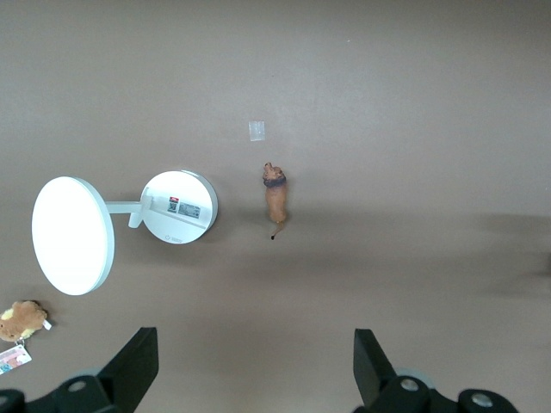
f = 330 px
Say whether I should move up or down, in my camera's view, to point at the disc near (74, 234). In the picture, up.
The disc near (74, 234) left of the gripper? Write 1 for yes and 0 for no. 1
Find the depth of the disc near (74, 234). Depth: 33.0 cm.
